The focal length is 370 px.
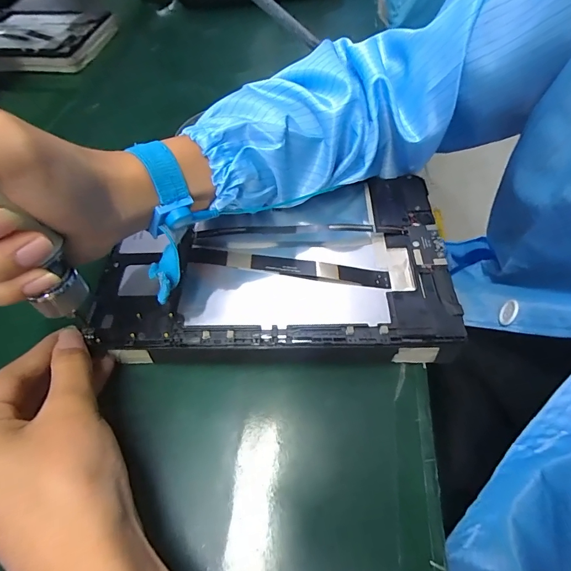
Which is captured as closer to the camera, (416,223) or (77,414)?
(77,414)

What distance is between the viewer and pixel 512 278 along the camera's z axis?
0.34 m

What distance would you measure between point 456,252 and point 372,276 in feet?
1.14

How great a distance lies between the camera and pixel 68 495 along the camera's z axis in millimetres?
150

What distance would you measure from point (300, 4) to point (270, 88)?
455 mm

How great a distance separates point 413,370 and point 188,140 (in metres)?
0.20

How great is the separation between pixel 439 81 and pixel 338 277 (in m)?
0.14

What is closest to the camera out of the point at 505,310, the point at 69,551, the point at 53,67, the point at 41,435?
the point at 69,551

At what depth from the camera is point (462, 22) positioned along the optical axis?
8.63 inches

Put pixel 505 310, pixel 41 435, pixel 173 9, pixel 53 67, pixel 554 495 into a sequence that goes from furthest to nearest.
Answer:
pixel 173 9 → pixel 53 67 → pixel 505 310 → pixel 554 495 → pixel 41 435

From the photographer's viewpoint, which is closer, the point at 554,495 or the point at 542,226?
the point at 554,495

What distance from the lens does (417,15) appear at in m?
0.95

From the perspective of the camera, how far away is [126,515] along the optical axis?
0.525ft

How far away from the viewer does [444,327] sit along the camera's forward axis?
8.84 inches

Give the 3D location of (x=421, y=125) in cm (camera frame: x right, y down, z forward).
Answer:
(9.4, -11.0, 25.7)

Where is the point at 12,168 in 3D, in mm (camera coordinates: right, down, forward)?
(-101, -43, 137)

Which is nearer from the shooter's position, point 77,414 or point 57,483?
point 57,483

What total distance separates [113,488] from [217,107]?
0.744 feet

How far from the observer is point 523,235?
0.28 metres

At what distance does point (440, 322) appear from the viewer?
0.23m

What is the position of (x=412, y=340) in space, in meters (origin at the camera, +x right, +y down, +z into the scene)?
(0.076, 0.033, 0.223)

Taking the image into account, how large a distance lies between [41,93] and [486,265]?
660 millimetres

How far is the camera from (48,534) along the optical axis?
0.14 m
